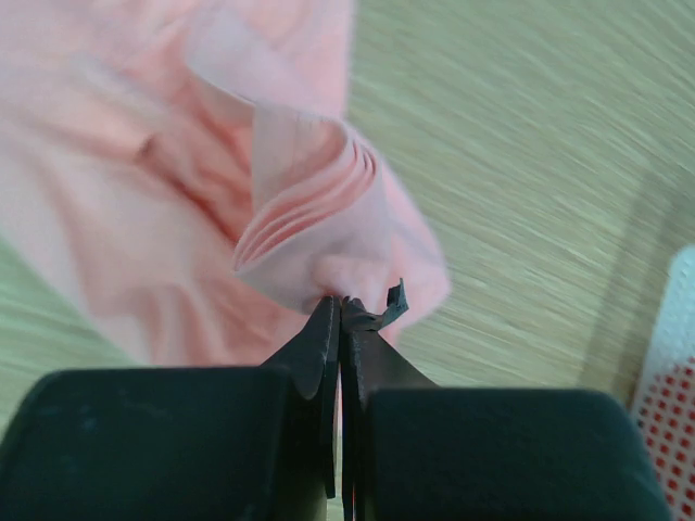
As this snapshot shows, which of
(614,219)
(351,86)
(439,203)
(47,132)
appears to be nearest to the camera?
(47,132)

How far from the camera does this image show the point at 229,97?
9.01 inches

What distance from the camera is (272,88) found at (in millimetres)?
239

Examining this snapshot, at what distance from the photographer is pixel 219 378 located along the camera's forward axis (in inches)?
1.37

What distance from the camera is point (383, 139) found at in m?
0.29

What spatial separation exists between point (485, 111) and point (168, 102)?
0.22 m

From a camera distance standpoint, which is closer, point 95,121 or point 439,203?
point 95,121

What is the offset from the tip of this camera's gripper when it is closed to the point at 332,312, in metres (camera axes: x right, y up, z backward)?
(-0.002, 0.002, 0.020)

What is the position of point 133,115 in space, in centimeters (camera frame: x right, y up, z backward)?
(-11.7, 7.8, -22.8)

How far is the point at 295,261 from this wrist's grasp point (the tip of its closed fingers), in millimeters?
55

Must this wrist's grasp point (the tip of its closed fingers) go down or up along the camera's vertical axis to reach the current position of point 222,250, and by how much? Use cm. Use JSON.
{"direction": "up", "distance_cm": 2.4}

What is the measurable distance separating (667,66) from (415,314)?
33.2 centimetres

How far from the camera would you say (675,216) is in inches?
15.25

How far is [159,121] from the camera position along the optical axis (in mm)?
231

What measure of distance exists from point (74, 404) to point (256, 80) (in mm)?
235

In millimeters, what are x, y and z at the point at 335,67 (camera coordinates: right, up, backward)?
(-9, 124, -273)

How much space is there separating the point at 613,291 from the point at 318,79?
301mm

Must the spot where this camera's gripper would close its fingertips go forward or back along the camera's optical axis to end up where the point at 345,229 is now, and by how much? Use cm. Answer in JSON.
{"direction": "forward", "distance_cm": 4.6}

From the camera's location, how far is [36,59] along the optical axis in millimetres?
214

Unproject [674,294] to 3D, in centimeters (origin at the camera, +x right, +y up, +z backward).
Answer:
(29.5, -3.1, -38.1)

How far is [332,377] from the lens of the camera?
0.272 feet

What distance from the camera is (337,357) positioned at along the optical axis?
96 mm

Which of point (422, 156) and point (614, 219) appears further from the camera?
point (614, 219)

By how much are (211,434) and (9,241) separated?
9.92 inches

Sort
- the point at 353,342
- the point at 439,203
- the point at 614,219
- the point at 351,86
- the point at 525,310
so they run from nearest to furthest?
the point at 353,342, the point at 351,86, the point at 439,203, the point at 525,310, the point at 614,219

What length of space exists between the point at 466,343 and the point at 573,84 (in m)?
0.23

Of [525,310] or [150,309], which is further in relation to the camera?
[525,310]
